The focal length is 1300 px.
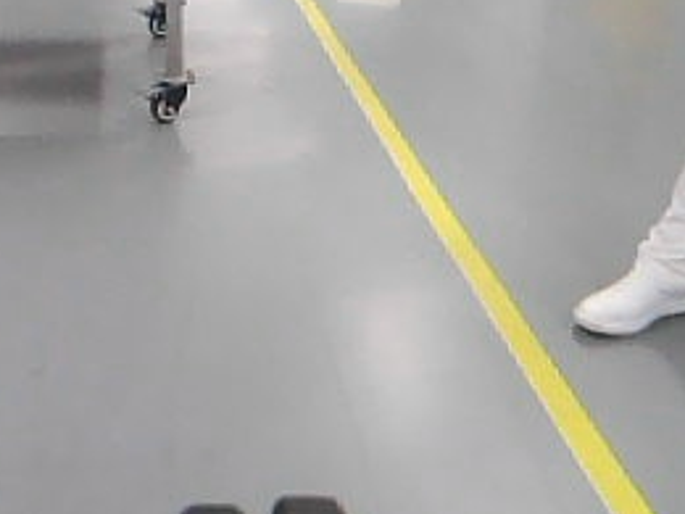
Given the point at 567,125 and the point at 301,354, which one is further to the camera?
the point at 567,125

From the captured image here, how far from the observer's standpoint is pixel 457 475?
71.84 inches

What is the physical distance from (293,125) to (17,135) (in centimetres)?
67.1

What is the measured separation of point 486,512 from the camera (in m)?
1.750

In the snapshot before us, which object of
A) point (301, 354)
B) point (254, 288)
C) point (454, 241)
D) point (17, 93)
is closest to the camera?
point (301, 354)

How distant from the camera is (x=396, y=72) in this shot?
3453 mm

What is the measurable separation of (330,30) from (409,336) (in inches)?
71.11

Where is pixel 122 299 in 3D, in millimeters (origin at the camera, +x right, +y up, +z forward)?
(-381, -73, 2234)

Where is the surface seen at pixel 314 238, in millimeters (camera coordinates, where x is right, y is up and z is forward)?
(-54, 36, 2555)

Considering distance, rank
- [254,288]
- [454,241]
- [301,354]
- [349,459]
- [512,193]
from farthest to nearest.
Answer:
[512,193] > [454,241] > [254,288] > [301,354] > [349,459]

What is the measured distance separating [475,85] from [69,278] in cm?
154.8

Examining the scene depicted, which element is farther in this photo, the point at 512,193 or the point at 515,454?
the point at 512,193

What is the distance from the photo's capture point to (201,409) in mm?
1961

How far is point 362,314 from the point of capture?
226.7 centimetres

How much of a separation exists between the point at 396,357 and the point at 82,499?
2.043 feet

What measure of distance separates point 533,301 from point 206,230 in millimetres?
669

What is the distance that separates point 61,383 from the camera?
1.969 metres

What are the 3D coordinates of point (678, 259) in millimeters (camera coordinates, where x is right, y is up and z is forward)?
(558, -5, 2205)

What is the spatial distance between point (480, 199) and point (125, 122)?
864mm

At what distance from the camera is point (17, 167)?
2761 mm

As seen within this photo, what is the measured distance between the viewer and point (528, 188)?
112.72 inches

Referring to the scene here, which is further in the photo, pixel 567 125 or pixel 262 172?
pixel 567 125

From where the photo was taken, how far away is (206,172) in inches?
109.28
